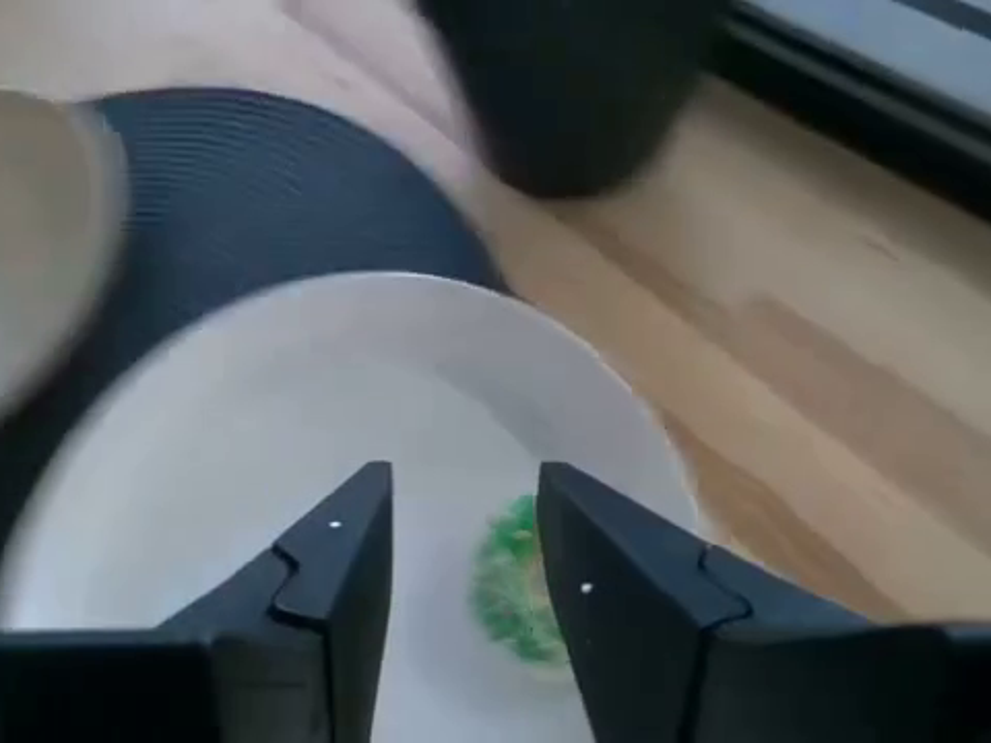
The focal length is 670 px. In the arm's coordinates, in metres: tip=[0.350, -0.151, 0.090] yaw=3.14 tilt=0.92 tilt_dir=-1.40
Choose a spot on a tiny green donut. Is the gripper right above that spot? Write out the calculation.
Tiny green donut: at (515, 578)
Where the gripper would land: (517, 596)
Gap right in the image ≈ 0.000 m
Gap up in the image ≈ 0.005 m
Image right, in the arm's axes = (cos(yaw), sin(yaw)) = (cos(3.14), sin(3.14)) = (-1.000, 0.002)
Image up, in the arm's axes = (-sin(yaw), cos(yaw)) = (-0.002, -1.000)
Move = gap right × image right + gap up × image up = 0.000 × (-1.000, 0.002) + 0.005 × (-0.002, -1.000) = (0.000, -0.005) m
Target = tip + move = (0.350, -0.151) + (0.000, -0.005) = (0.350, -0.156) m
Distance to move = √(0.000² + (-0.005)²) = 0.005 m
Lined up (within 0.02 m)? 0.005 < 0.02, so yes
